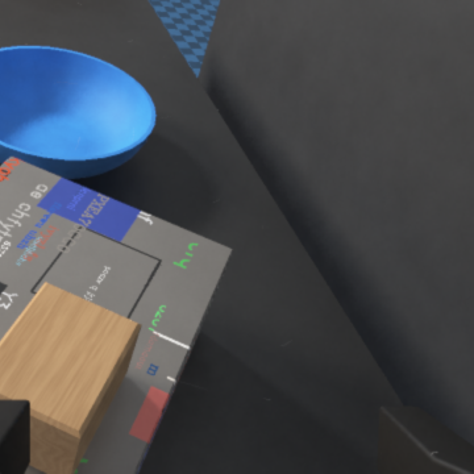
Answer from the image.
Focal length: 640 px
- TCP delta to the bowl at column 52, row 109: Left 0.099 m, up 0.124 m, forward 0.377 m.
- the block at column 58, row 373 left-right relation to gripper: Left.
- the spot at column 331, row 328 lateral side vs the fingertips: Right.
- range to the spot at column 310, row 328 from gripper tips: 0.277 m.
